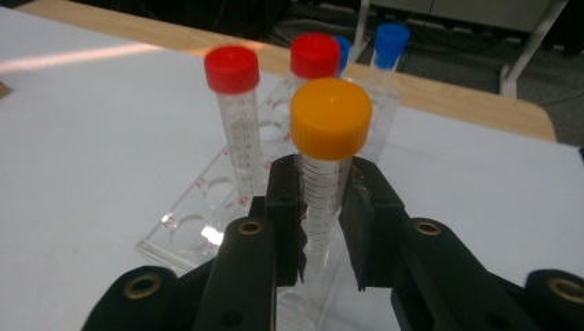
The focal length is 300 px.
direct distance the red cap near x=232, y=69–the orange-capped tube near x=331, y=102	62 mm
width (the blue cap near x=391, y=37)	14 mm
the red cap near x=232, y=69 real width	20 mm
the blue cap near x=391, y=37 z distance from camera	151 mm
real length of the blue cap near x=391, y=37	22 mm
